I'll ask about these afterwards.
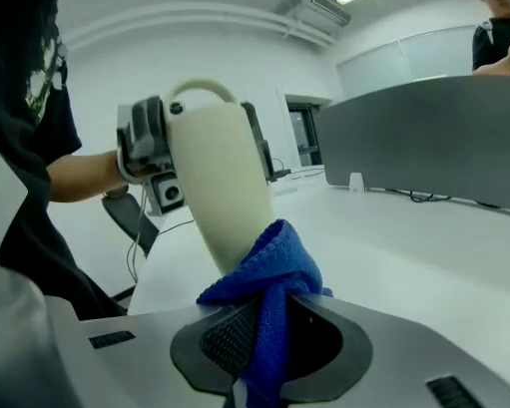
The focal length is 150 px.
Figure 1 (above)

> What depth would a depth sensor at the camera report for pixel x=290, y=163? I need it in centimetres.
Estimated at 210.9 cm.
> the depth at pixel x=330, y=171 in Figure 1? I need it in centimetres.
Approximately 44.8 cm.
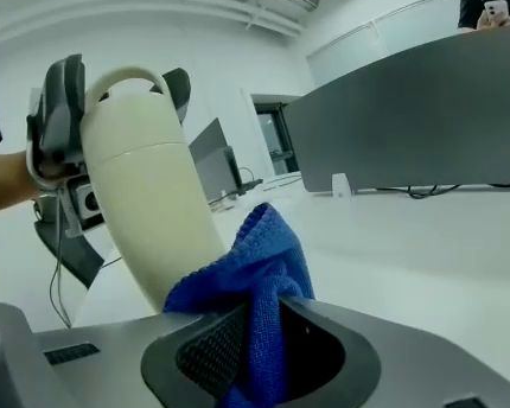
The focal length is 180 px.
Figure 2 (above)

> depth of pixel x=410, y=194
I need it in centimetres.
About 26.6 cm.
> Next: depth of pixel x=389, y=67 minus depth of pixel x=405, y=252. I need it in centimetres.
by 6.4 cm
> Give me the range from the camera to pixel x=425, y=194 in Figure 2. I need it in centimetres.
I'd say 24.2 cm.
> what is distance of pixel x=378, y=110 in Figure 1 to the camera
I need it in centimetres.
I'd estimate 24.9 cm.
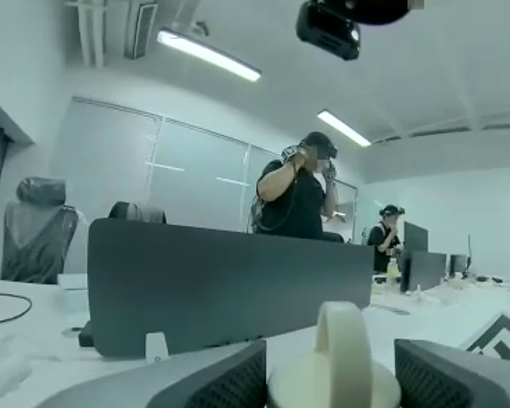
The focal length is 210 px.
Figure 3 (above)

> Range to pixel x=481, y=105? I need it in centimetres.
Roughly 191.3 cm.
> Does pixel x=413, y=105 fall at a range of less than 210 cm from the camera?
Nope
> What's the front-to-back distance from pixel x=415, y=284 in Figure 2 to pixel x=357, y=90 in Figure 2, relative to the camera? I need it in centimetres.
It's 17.1 cm farther away.
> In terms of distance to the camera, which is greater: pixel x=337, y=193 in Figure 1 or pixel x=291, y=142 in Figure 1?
It would be pixel x=291, y=142 in Figure 1.
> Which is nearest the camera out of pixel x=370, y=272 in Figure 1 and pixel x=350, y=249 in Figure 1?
It's pixel x=370, y=272 in Figure 1.
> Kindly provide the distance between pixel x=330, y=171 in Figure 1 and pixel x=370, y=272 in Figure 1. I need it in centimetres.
Roughly 38.0 cm in a straight line.
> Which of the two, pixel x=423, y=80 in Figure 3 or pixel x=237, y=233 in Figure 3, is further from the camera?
The more distant is pixel x=423, y=80 in Figure 3.
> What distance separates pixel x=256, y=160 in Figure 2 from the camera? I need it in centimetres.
212.9 cm, roughly.
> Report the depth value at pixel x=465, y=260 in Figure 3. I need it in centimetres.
Around 124.8 cm.
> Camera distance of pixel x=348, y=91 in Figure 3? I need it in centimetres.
I'd estimate 307.6 cm.
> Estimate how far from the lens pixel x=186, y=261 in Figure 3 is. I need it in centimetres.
Roughly 39.8 cm from the viewpoint.
